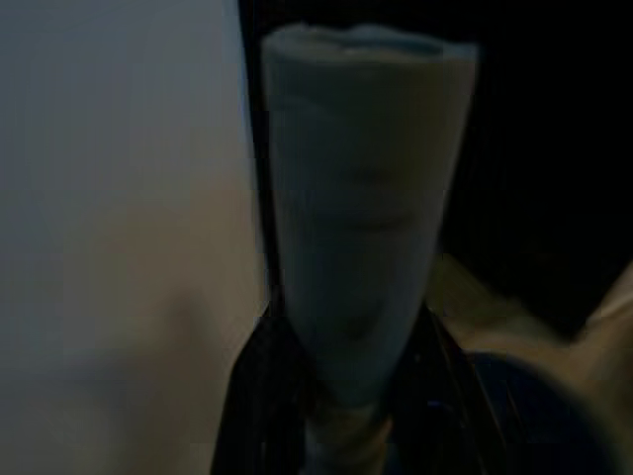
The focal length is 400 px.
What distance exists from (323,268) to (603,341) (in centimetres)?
98.6

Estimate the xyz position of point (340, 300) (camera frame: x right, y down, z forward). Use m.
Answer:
(0.003, 0.010, 0.062)

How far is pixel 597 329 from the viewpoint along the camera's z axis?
32.44 inches

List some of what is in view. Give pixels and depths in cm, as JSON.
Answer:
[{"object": "pale handle", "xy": [361, 219], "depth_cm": 5.6}]

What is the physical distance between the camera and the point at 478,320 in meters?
0.799

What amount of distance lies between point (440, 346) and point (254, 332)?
0.107 ft

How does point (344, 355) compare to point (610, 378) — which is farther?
point (610, 378)

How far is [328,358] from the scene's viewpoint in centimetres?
7.0

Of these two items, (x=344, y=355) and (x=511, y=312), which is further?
(x=511, y=312)

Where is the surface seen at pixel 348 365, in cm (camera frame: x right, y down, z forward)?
(0.5, 2.2, 7.0)

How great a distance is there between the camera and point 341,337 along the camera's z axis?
0.218 feet

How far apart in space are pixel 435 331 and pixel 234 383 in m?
0.036

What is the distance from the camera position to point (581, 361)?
80.9 cm

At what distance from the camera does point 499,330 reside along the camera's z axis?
0.803 metres

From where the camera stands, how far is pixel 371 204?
0.055 m

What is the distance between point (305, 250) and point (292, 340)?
18mm

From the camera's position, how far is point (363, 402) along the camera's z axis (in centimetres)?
7.6
